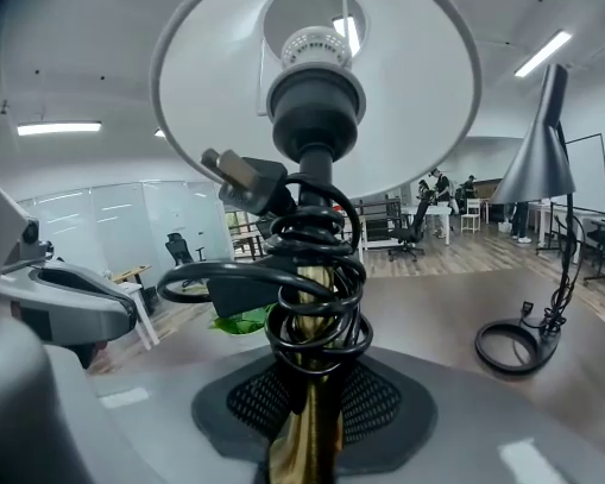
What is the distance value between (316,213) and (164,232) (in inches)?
188.27

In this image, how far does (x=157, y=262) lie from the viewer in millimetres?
3434

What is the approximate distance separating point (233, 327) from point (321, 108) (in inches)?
13.57

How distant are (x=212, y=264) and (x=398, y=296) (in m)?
0.534

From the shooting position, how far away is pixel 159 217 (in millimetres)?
3624

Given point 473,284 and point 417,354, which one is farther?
point 473,284

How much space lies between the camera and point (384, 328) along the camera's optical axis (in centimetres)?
35.6

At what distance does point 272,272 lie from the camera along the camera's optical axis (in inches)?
2.94

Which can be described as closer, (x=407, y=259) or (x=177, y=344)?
(x=177, y=344)

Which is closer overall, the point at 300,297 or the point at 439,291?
the point at 300,297

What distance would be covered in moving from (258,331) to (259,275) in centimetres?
27.6

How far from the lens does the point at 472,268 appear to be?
5.573 feet

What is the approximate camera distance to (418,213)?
238.4 centimetres

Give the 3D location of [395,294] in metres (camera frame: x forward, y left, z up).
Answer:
(0.487, -0.280, -0.158)

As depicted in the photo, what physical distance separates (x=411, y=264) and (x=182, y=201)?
5075 millimetres

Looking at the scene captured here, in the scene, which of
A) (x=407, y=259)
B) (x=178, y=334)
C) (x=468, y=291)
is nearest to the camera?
(x=468, y=291)

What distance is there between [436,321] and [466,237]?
13.352 feet

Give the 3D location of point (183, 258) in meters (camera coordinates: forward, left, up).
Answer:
(3.477, 2.506, -0.315)

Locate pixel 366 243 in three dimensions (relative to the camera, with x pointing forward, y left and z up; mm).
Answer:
(3473, -1289, -14)

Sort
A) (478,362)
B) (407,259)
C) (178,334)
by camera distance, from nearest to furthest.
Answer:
(478,362) < (178,334) < (407,259)

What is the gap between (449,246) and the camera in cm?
262.6

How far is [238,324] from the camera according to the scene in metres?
0.295

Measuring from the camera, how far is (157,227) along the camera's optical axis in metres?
3.554
